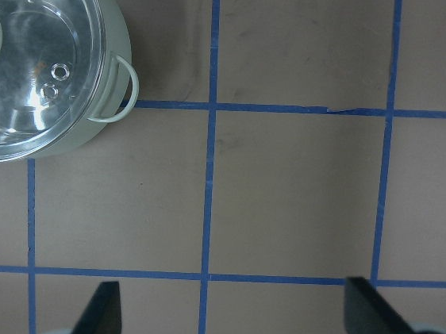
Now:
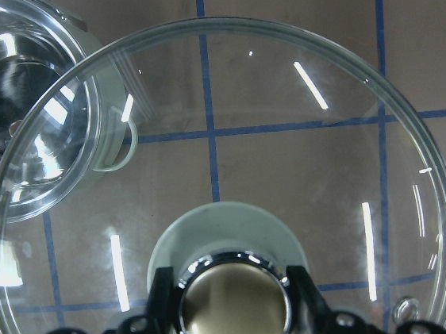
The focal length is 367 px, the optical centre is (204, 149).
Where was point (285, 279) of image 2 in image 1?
moved
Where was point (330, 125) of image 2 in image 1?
[335, 113]
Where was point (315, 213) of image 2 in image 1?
[308, 201]
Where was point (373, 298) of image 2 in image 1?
hidden
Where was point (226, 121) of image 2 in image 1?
[229, 95]
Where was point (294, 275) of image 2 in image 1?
on the gripper
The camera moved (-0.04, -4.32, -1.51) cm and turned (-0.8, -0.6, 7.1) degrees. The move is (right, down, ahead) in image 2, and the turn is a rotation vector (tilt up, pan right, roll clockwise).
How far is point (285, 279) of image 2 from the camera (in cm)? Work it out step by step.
Match in image 1: it moved, so can't triangulate
Depth by eye ~ 13.8 cm
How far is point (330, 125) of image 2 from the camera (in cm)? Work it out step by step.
Match in image 1: (335, 113)
Lens distortion: small
Corrected for the turn = (335, 113) rotated by (0.8, 0.6, -7.1) degrees = (334, 91)
Shift in y = 91 - 125 = -34 px
Pixels from centre = 91 - 149 = -58 px
Depth = (focal length * move down - pixels from centre * move ahead) / shift = (367 * (-4.32) - (-58) * (-1.51)) / (-34) = (-1585.44 - 87.58) / (-34) = -1673.02 / (-34) = 49.2 cm
